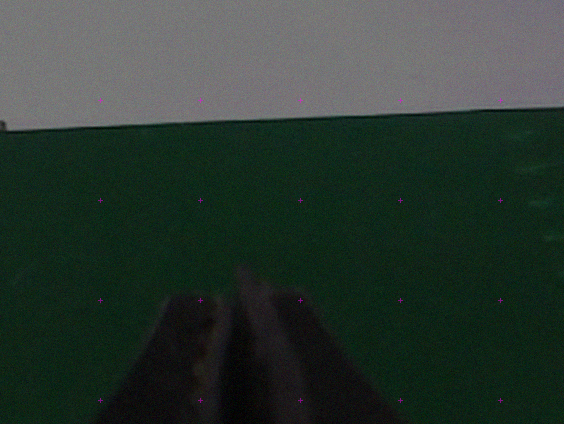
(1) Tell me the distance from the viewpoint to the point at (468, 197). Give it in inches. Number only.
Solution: 14.6
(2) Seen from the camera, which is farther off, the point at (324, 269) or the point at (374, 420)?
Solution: point at (324, 269)
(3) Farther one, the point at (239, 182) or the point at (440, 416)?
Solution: point at (239, 182)
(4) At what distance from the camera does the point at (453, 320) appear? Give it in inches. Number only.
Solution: 13.2
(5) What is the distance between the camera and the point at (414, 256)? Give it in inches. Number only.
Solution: 13.8
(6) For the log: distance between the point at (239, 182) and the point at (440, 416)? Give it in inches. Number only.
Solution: 4.1
